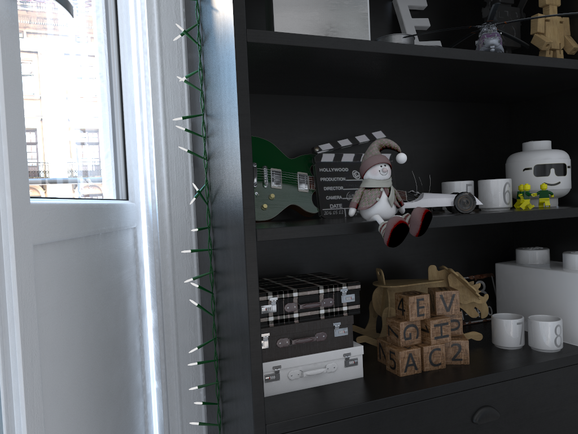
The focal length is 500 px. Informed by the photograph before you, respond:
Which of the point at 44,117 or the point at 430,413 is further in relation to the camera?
the point at 430,413

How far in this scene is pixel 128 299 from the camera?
1.07m

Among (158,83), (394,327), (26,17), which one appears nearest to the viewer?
(26,17)

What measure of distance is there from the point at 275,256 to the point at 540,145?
67 centimetres

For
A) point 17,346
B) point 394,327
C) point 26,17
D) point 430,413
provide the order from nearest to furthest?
1. point 17,346
2. point 26,17
3. point 430,413
4. point 394,327

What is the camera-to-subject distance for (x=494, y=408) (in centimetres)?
94

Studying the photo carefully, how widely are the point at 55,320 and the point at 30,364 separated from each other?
0.10 m

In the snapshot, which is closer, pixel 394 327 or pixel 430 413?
pixel 430 413

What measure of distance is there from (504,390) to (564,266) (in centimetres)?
36

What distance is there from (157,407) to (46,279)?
2.07 ft

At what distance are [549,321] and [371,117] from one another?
2.02 ft

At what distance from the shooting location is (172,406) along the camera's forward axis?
1082mm

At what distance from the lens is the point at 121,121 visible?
1.11m

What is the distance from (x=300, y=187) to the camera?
1.08 m

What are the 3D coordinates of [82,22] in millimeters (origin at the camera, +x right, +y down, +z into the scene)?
(-370, -355, 895)

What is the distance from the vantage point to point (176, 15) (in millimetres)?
1069

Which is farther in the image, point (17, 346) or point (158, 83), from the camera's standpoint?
point (158, 83)

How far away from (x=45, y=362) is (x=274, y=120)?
686 mm

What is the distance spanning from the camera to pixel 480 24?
1.35 m

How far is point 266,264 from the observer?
1.13 m

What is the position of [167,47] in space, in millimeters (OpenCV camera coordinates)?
(-257, -369, 1063)

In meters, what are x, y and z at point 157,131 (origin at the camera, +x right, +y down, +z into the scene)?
(-0.28, -0.19, 1.06)

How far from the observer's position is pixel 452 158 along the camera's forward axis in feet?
4.33
